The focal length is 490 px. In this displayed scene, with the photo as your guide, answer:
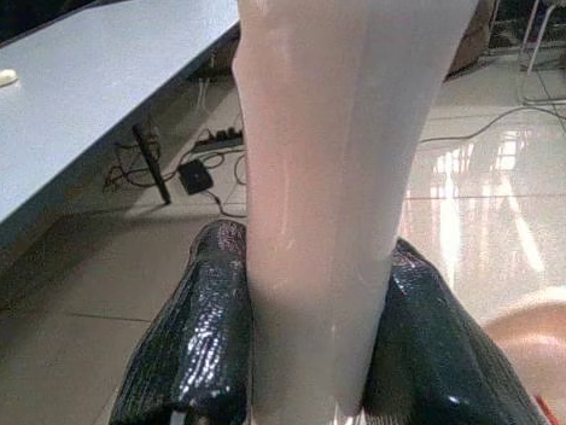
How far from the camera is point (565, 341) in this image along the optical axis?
19.70 inches

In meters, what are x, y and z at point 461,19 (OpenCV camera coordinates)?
(0.025, -0.027, 0.070)

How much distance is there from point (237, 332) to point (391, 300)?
1.03 inches

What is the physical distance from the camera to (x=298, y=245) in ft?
0.207

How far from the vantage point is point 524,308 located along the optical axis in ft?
1.650

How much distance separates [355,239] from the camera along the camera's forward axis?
63 millimetres

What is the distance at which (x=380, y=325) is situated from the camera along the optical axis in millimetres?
78

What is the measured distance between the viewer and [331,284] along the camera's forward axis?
0.214 ft

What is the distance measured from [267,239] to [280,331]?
0.045 feet

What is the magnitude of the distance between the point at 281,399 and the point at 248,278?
0.065 feet

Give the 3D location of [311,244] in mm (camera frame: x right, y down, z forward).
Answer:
(4, 4, 62)

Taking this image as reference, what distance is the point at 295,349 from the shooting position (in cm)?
7.1

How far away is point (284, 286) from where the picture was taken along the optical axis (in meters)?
0.066

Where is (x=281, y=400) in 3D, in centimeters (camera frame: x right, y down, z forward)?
(0.0, 2.9, 7.6)

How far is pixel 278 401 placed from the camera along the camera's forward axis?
76 millimetres
